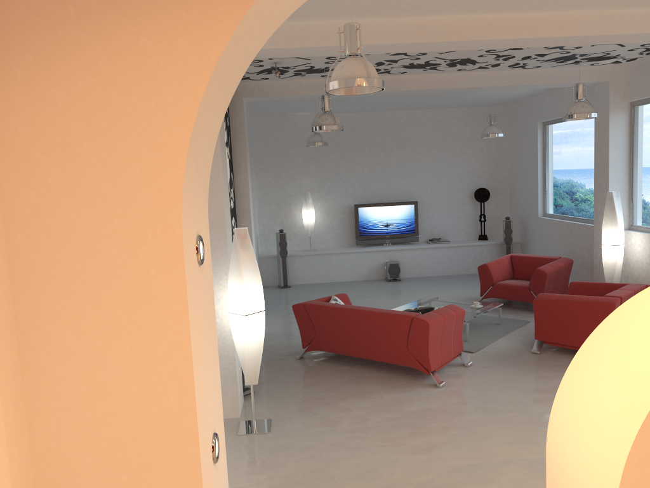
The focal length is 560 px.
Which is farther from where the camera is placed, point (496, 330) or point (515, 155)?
point (515, 155)

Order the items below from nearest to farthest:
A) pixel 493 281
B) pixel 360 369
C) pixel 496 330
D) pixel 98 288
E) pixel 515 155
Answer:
1. pixel 98 288
2. pixel 360 369
3. pixel 496 330
4. pixel 493 281
5. pixel 515 155

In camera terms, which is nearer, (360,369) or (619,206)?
(360,369)

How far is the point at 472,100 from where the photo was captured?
1091 centimetres

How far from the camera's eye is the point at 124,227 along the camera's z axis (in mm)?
1625

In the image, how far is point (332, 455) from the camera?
443 cm

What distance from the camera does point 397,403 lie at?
17.6 feet

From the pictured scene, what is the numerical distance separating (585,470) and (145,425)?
152cm

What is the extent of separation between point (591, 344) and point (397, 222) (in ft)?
32.4

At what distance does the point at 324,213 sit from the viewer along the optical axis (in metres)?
12.2

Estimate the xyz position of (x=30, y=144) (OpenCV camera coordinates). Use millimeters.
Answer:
(-830, -280, 1584)

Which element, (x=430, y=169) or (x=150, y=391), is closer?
(x=150, y=391)

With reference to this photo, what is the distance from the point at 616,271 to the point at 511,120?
5219 millimetres

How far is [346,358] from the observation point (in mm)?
6787

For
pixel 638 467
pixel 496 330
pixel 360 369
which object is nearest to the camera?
pixel 638 467

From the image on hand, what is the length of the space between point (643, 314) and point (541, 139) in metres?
9.37

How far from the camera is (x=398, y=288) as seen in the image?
35.2ft

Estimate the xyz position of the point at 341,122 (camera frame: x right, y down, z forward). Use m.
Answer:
(0.36, -2.57, 11.97)

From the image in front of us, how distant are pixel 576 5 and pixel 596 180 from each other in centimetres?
421

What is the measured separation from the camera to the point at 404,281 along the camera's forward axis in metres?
11.4

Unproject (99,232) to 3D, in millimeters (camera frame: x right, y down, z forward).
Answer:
(-650, -34, 1622)

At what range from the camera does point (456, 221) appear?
40.5 feet

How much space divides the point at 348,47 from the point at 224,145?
2.06 meters
